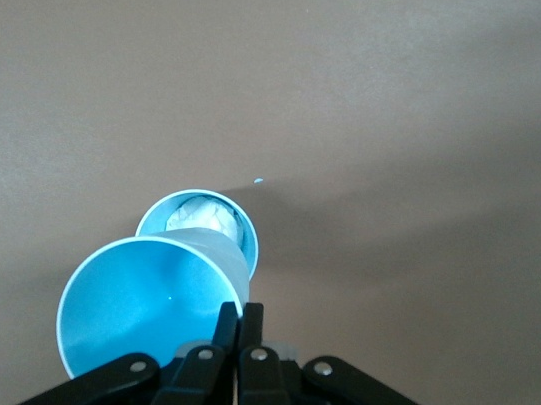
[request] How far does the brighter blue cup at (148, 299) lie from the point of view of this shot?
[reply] 19.4 centimeters
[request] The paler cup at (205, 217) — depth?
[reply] 29.4 centimeters
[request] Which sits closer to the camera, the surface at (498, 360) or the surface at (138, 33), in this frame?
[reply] the surface at (138, 33)
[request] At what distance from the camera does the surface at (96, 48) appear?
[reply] 29.9 centimeters
